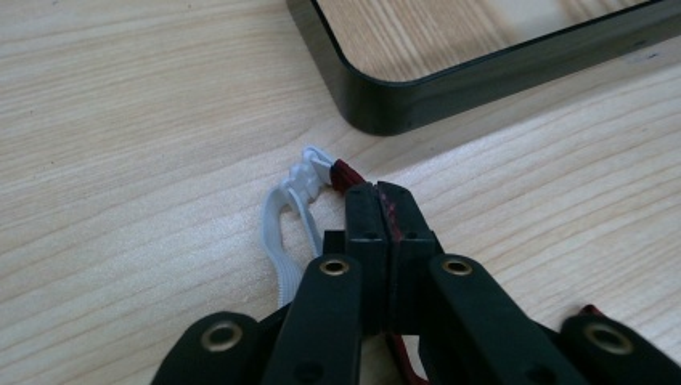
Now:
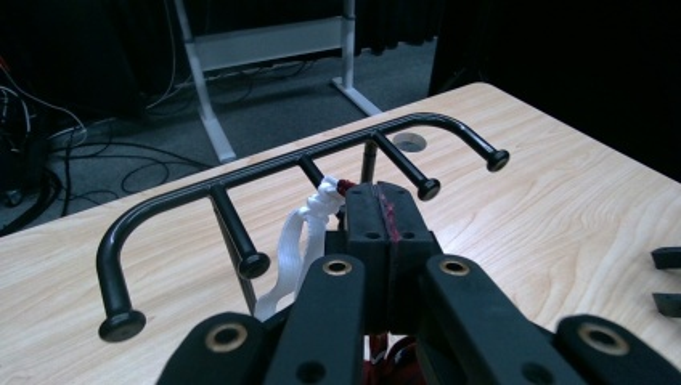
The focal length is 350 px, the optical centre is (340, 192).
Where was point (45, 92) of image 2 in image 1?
out of view
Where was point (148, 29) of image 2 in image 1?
out of view
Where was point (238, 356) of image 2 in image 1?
on the gripper
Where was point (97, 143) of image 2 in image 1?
out of view
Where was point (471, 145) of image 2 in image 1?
out of view
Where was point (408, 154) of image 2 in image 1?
out of view
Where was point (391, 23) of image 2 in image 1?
out of view
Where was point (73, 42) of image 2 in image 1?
out of view
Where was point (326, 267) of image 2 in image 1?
on the gripper
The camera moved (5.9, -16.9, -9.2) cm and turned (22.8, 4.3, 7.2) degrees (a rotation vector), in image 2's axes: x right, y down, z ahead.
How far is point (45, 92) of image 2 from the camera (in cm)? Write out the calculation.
Match in image 1: out of view, so can't triangulate
Depth by eye: about 152.4 cm
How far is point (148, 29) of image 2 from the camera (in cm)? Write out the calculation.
Match in image 1: out of view, so can't triangulate
Depth by eye: about 161.6 cm
